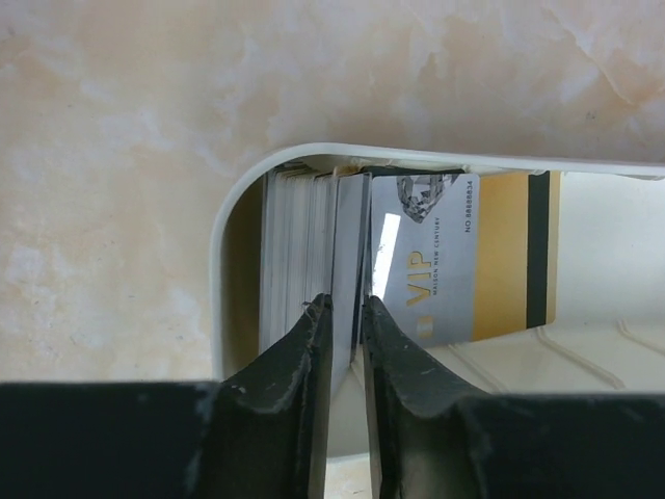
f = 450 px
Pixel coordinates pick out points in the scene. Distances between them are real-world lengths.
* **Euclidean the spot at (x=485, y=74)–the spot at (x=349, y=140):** 0.073 metres
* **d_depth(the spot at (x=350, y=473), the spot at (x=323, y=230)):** 0.049 metres
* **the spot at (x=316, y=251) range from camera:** 0.196 metres
